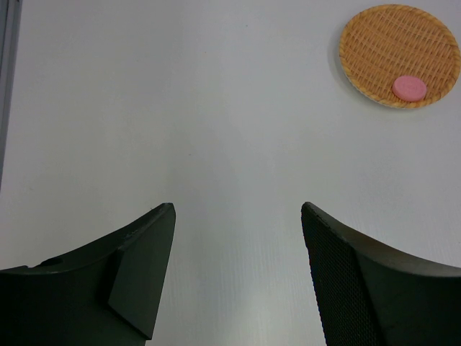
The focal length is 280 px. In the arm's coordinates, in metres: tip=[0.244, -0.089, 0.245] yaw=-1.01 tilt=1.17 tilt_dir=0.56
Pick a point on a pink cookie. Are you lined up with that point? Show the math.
Pink cookie: pixel (408, 88)
Spot straight below the gripper: (236, 239)
Offset right in the image ≈ 0.244 m
Offset up in the image ≈ 0.207 m
Image right, in the arm's axes = (cos(yaw), sin(yaw)) = (cos(-1.01), sin(-1.01)) = (0.532, -0.847)
Image up, in the arm's axes = (-sin(yaw), cos(yaw)) = (0.847, 0.532)
Move = offset right × image right + offset up × image up = 0.244 × (0.532, -0.847) + 0.207 × (0.847, 0.532) = (0.305, -0.097) m
Goal = tip + move = (0.244, -0.089) + (0.305, -0.097) = (0.549, -0.186) m
Distance to move = √(0.305² + (-0.097)²) = 0.320 m
Lined up (within 0.02 m)? 0.320 ≥ 0.02, so no
